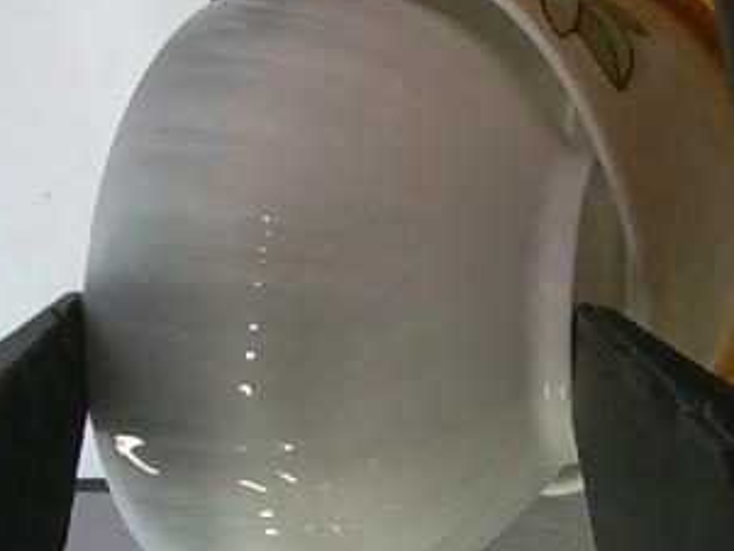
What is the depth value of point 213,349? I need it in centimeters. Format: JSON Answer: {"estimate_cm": 13.1}
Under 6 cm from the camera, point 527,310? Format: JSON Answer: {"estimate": false}
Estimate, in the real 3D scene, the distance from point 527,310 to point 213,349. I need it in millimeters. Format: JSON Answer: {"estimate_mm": 46}
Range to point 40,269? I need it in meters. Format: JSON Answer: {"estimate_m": 0.359}
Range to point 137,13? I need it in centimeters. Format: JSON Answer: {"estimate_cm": 33.1}
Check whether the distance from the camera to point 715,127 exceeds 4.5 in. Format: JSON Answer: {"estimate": true}
